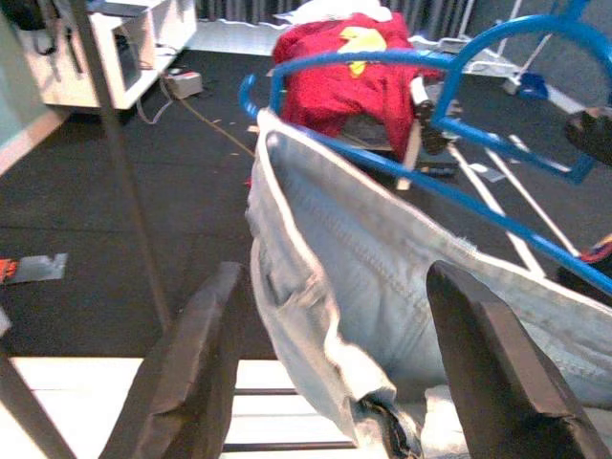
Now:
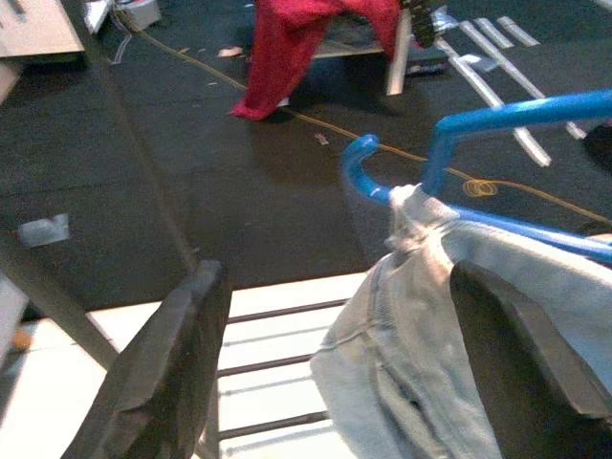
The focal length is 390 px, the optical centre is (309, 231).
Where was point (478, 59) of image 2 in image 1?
[485, 170]
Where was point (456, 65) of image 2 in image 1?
[464, 172]
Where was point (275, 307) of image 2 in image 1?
[248, 384]
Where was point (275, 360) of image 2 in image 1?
[236, 443]
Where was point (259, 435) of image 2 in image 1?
out of view
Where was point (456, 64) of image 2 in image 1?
[464, 171]
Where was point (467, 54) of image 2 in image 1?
[475, 163]
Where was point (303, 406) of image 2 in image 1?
out of view
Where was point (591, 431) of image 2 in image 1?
on the gripper
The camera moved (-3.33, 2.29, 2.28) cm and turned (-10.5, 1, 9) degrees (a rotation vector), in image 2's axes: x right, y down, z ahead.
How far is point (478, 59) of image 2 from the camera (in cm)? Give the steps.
Match in image 1: (485, 170)
Lens distortion: small
Without the rotation = (485, 170) rotated by (10.5, -1, -9) degrees = (468, 67)
Parallax in x = 468 − 478 = -10 px
Pixels from centre = 468 − 309 = 159 px
Depth = (focal length × move right − pixels from centre × move ahead) / parallax = (390 × (-3.33) − 159 × 2.28) / (-10) = (-1298.7 − 362.52) / (-10) = -1661.22 / (-10) = 166.1 cm
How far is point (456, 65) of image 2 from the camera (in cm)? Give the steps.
Match in image 1: (464, 172)
Lens distortion: small
Without the rotation = (464, 172) rotated by (10.5, -1, -9) degrees = (447, 72)
Parallax in x = 447 − 456 = -9 px, too small to triangulate
Depth ≈ 162.9 cm
